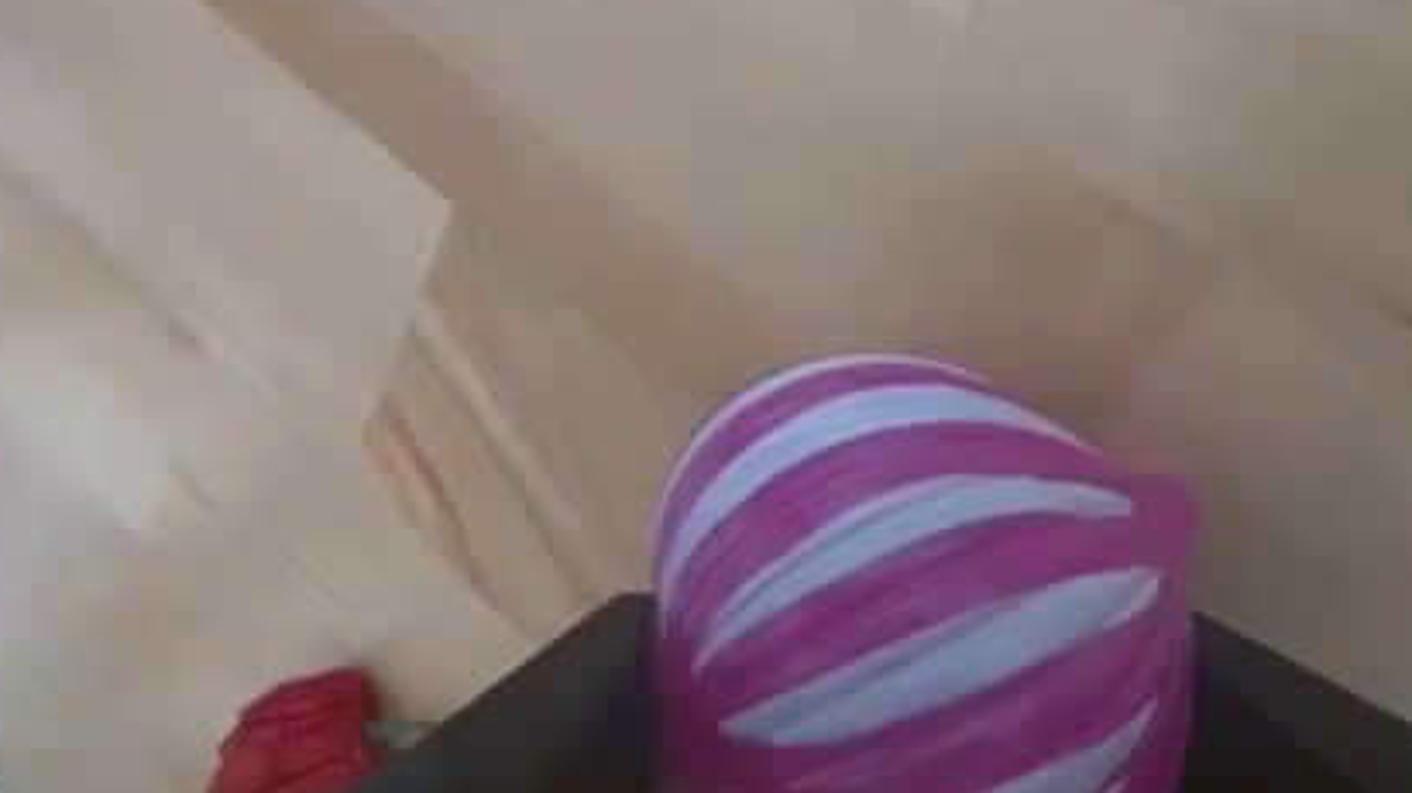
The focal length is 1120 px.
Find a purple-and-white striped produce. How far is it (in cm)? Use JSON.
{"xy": [922, 640], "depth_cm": 8.0}
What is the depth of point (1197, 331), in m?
0.101
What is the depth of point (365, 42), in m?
0.138
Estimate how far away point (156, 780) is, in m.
0.210
